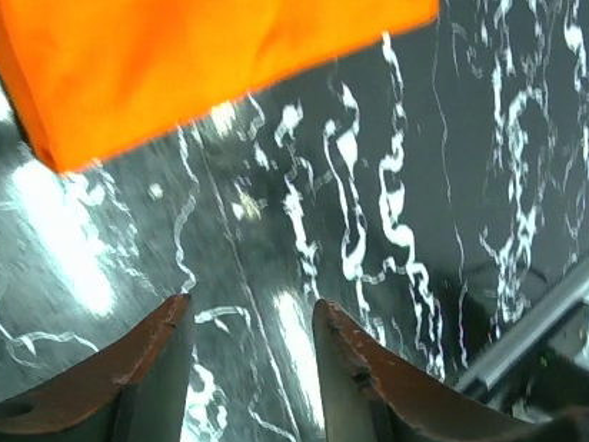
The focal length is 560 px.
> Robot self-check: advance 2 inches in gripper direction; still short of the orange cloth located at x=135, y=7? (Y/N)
Y.
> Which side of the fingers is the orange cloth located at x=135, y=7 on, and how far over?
Left by 1.7 inches.
